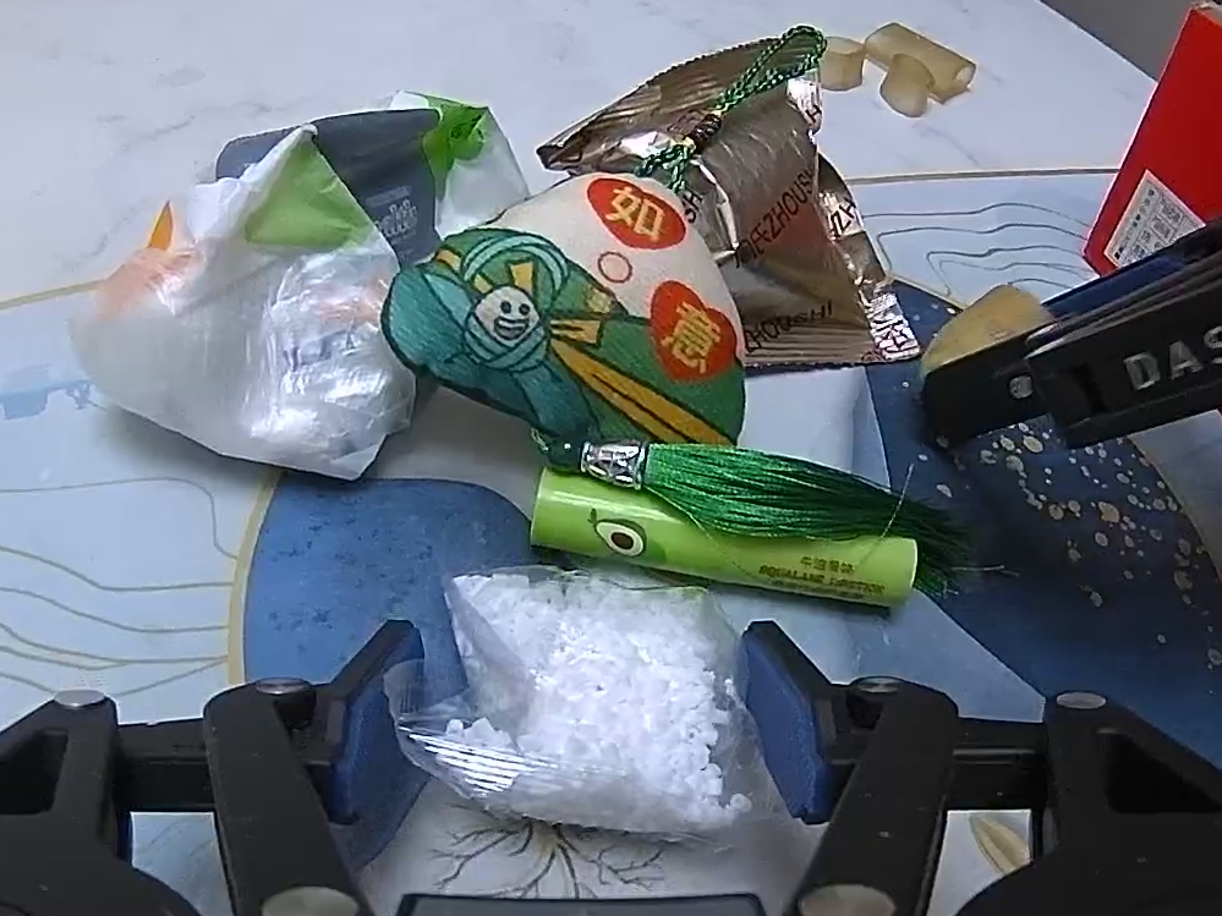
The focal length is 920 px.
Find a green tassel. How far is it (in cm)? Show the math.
Pixel: (722, 487)
Opposite edges: (743, 535), (767, 453)
Apparent size = √((767 − 743)² + (535 − 453)²) = 85 px
True size ≈ 1.8 cm
Depth = focal length × true size ÷ apparent size = 920 × 1.8 ÷ 85 = 19.5 cm
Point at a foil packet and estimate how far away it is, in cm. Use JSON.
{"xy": [722, 129], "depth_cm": 22.0}
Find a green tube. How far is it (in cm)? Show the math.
Pixel: (579, 515)
Opposite edges: (535, 506), (914, 579)
Apparent size = √((914 − 535)² + (579 − 506)²) = 386 px
True size ≈ 8.0 cm
Depth = focal length × true size ÷ apparent size = 920 × 8.0 ÷ 386 = 19.1 cm
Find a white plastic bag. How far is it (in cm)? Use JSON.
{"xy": [233, 333], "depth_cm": 17.7}
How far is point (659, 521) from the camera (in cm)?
18.0
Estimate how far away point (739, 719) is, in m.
0.140
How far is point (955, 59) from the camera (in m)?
0.383
